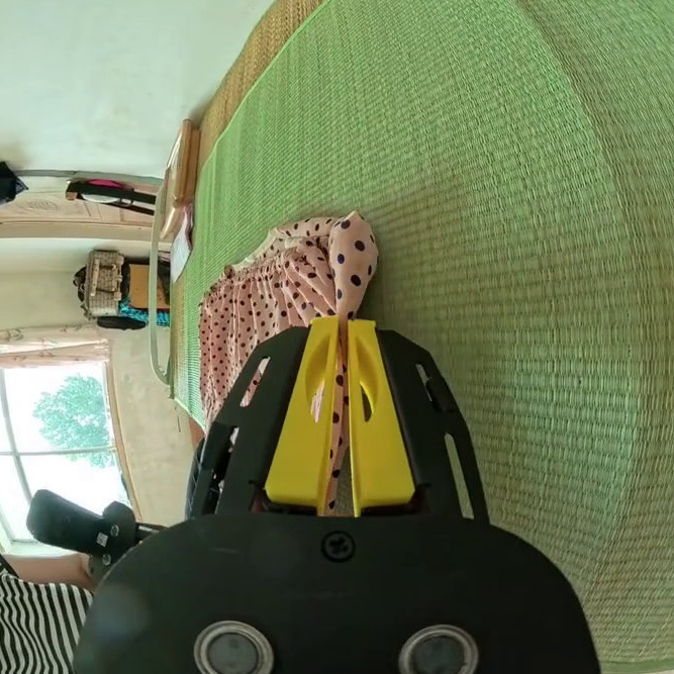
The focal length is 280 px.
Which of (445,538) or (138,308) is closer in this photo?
(445,538)

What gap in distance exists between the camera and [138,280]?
6.636 feet

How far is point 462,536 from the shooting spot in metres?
0.045

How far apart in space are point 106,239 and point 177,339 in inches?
57.71

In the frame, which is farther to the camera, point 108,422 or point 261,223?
point 108,422

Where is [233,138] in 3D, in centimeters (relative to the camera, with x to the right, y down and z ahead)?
(-20.5, -38.8, 45.4)

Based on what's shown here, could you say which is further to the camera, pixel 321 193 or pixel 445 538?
pixel 321 193

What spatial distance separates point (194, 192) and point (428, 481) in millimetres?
916

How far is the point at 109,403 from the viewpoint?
7.630 ft

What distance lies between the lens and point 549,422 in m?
0.112

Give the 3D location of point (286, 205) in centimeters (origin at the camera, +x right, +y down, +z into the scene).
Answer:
(-5.9, -15.2, 30.4)

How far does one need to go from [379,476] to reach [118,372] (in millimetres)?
3225

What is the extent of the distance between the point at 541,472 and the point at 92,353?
10.654ft

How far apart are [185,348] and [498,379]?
0.858 m

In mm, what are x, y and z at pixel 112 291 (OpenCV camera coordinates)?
(-1751, -340, 1781)

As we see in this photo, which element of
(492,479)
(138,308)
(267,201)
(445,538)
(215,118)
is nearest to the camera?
(445,538)

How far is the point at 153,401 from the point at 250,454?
3243 millimetres

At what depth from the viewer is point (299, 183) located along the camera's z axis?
0.923ft

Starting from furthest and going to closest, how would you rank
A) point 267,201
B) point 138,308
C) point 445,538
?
point 138,308
point 267,201
point 445,538

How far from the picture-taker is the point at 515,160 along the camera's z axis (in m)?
0.115

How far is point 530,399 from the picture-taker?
0.395 ft

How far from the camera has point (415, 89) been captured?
0.157 metres

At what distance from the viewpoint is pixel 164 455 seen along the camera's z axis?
2.648 m
